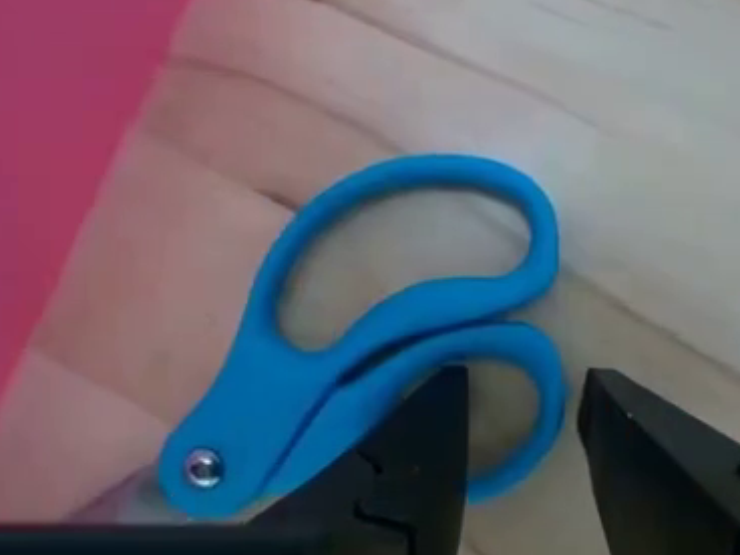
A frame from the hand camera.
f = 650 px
What's the distance to the surface at (686,393) from the camera position? In millimetres, please. A rough figure will do.

roughly 99 mm

distance from camera to the blue-handled scissors @ (385,360)? In millimetres, please. A rough figure will do.

roughly 107 mm

What's the length of the vector from the blue-handled scissors @ (385,360) to the surface at (340,264)? In millimetres, please. A rough figure will do.

roughly 18 mm

Depth to the surface at (340,264), please. In millimetres, please. A rough figure will do.

roughly 111 mm

Give me the depth of the surface at (680,417). In millimetres, please. A rough figure will do.

roughly 78 mm

